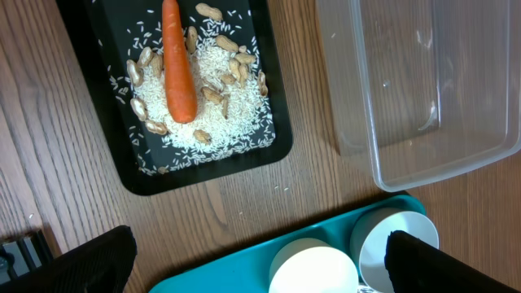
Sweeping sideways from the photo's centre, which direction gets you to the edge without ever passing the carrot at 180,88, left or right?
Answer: Right.
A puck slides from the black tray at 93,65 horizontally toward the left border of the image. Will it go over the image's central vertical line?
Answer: No.
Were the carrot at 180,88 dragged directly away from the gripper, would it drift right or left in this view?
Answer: Left.
